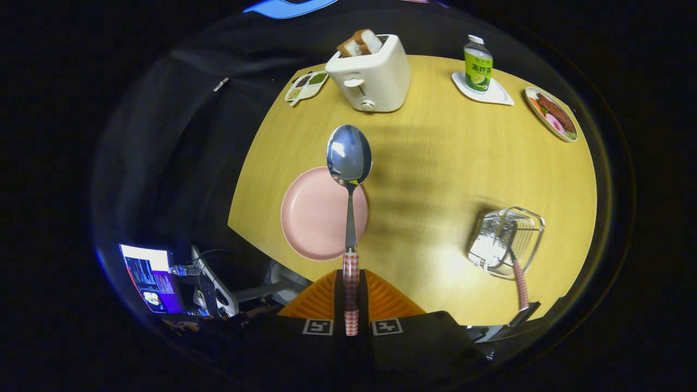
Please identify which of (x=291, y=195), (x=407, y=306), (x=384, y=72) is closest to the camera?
(x=407, y=306)

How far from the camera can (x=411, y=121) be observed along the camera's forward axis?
0.334 metres

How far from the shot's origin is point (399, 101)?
1.032 ft

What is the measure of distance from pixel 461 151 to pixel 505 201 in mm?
134

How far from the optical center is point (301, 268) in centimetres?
39.5

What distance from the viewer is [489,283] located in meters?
0.211

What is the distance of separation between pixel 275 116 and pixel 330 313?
69.7 cm

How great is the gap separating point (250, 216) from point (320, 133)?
0.361 meters

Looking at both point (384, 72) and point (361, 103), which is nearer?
point (384, 72)

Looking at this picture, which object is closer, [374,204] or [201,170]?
[374,204]

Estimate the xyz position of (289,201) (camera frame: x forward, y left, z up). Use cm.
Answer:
(39.8, 14.7, 0.5)

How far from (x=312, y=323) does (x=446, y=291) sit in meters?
0.288

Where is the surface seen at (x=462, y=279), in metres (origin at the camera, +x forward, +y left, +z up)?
(0.241, -0.190, -0.151)

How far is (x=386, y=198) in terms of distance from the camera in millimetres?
335

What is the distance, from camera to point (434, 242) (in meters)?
0.281

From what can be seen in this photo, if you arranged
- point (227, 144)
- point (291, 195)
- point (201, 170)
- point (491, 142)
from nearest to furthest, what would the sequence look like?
point (491, 142) < point (291, 195) < point (201, 170) < point (227, 144)

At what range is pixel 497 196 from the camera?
23.5 cm

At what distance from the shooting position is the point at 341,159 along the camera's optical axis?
0.149 m

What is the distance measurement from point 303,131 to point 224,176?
67.3 cm

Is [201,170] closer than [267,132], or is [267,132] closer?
[267,132]

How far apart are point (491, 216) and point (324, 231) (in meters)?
0.316

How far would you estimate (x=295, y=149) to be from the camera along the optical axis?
460mm

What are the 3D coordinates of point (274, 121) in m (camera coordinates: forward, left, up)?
(0.539, 0.283, 0.338)
